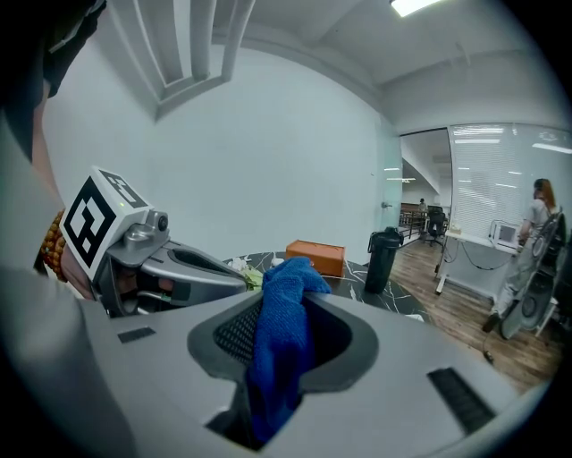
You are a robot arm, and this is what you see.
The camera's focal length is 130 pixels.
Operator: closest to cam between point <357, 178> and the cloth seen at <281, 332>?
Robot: the cloth seen at <281, 332>
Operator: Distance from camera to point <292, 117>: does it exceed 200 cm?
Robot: nope
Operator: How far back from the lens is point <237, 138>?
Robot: about 84.7 cm
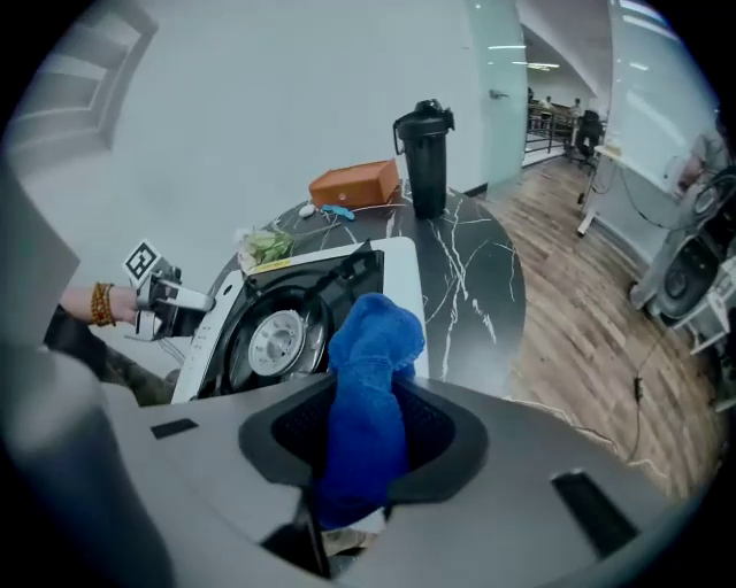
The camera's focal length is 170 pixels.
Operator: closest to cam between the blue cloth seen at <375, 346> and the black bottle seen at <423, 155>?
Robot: the blue cloth
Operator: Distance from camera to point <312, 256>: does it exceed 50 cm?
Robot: nope
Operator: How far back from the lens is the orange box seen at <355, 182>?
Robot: about 41.2 cm
